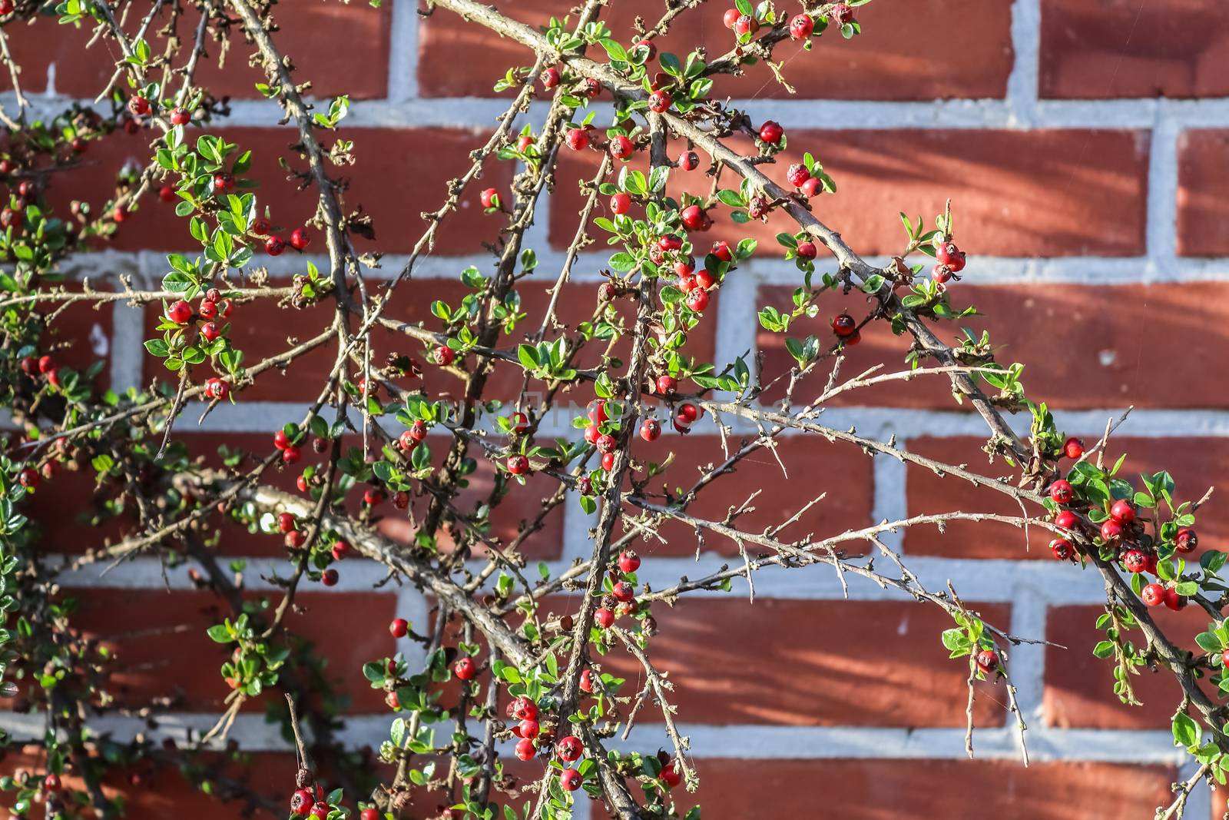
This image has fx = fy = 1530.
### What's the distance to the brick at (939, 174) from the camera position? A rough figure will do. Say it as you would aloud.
sixty centimetres

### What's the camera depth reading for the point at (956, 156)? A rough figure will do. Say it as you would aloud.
sixty centimetres

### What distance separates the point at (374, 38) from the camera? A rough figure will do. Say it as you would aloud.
sixty centimetres

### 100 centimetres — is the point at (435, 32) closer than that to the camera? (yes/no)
yes

